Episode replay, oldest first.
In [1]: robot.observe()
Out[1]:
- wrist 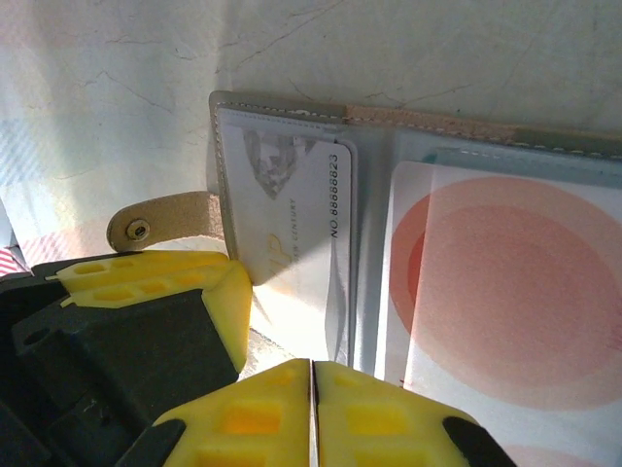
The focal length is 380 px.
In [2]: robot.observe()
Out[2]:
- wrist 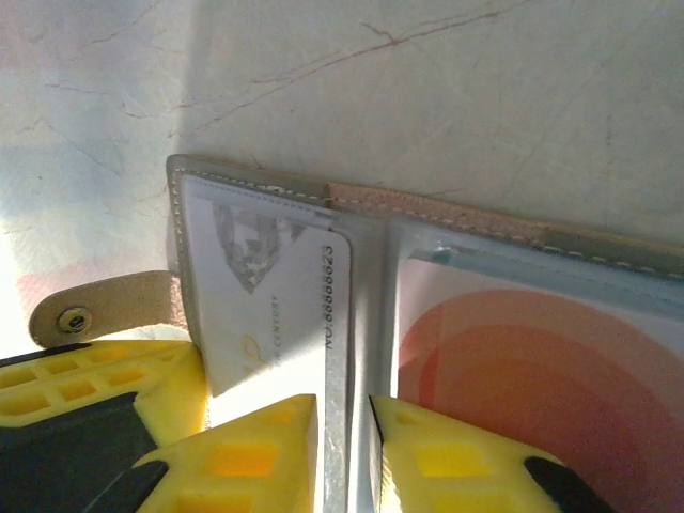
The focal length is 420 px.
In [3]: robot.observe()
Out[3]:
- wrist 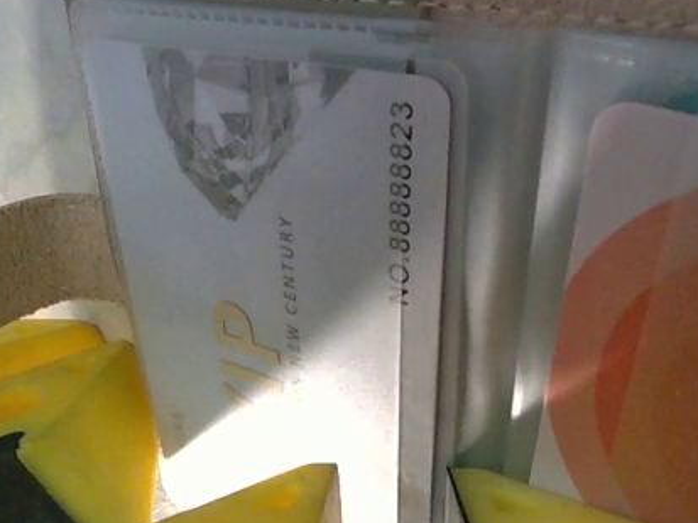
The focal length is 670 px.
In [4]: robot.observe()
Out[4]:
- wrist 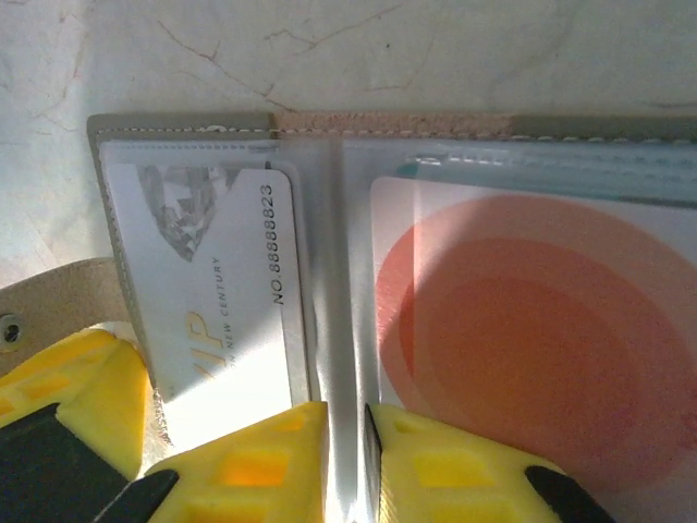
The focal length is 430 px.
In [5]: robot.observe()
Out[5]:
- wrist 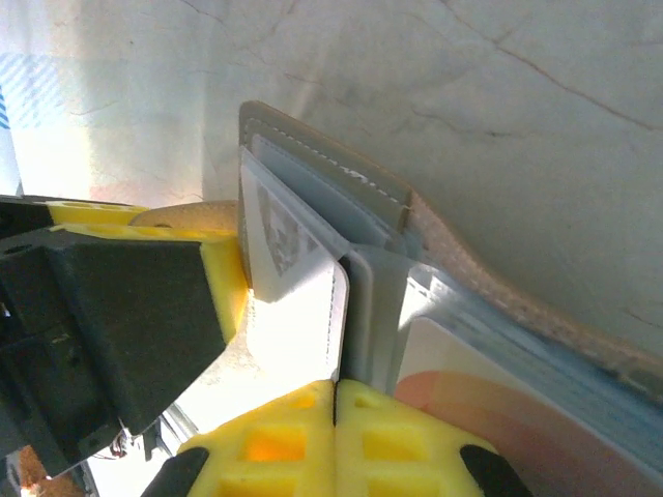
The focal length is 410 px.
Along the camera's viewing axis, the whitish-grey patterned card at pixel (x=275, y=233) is 11.2 cm out.
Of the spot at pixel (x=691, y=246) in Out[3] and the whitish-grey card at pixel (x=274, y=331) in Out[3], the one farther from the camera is the whitish-grey card at pixel (x=274, y=331) in Out[3].
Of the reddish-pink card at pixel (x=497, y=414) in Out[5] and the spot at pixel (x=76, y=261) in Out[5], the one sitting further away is the spot at pixel (x=76, y=261) in Out[5].
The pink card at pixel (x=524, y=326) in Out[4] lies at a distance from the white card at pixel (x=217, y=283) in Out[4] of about 6.5 cm.
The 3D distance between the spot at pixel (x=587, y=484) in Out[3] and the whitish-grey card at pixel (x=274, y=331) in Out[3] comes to 4.6 cm.
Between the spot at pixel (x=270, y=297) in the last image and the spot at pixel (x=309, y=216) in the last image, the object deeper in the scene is the spot at pixel (x=270, y=297) in the last image.
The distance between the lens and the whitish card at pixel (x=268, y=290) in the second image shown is 10.6 cm.
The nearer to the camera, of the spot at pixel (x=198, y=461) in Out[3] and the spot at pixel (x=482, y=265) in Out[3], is the spot at pixel (x=482, y=265) in Out[3].
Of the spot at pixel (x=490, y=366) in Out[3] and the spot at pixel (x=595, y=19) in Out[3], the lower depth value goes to the spot at pixel (x=595, y=19) in Out[3].
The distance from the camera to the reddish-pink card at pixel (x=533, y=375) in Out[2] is 7.4 cm.
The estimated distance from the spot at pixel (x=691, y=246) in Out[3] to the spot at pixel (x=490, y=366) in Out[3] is 3.0 cm.
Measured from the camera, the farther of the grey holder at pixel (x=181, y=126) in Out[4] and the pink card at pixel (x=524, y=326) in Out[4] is the grey holder.
